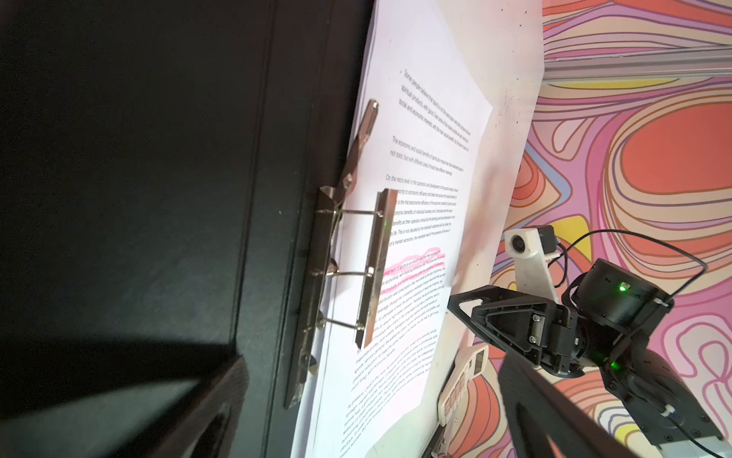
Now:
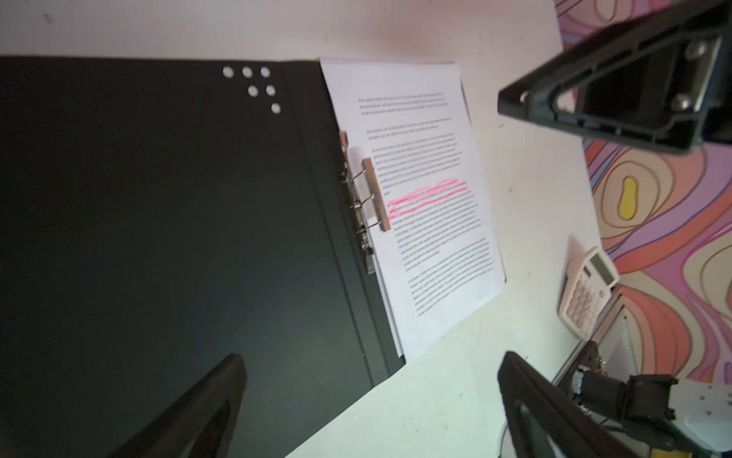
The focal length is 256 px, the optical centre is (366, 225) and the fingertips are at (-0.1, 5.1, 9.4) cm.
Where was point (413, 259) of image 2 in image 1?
[366, 367]
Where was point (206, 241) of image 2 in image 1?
out of view
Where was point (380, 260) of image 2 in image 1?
[322, 378]
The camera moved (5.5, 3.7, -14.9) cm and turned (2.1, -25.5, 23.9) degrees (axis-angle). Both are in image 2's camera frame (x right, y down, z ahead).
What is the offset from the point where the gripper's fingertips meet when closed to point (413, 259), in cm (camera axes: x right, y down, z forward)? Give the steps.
Same point in image 1: (366, 367)
Lens distortion: small
Corrected for the turn = (366, 367) rotated by (-2.1, 25.5, -23.9) degrees = (562, 364)
Parallax in x = 562 - 413 = 149 px
Pixels from centre = 562 - 366 = 196 px
Depth = (focal length * move right - pixels from centre * move ahead) / parallax = (256 * 5.5 - 196 * (-14.9)) / 149 = (1408 - (-2920.4)) / 149 = 4328.4 / 149 = 29.0 cm
Right of the camera ~ 5.3 cm
Down from the camera ~ 3.6 cm
Offset = (right, down, depth) - fingertips = (5.3, 3.6, 29.0) - (-0.1, 5.1, 9.4) = (5.4, -1.5, 19.6) cm
Between the fingers? no
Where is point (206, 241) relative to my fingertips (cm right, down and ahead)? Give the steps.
Same point in image 1: out of view, so can't triangulate
Depth ~ 19.3 cm
Right of the camera = (x - centre x) * depth / focal length = (206 - 366) * 19.3 / 256 = -12.1 cm
Down from the camera = (y - centre y) * depth / focal length = (241 - 225) * 19.3 / 256 = 1.2 cm
Offset = (right, down, depth) - fingertips = (-12.1, 1.2, 19.3) - (-0.1, 5.1, 9.4) = (-12.0, -3.9, 9.9) cm
Between the fingers? no
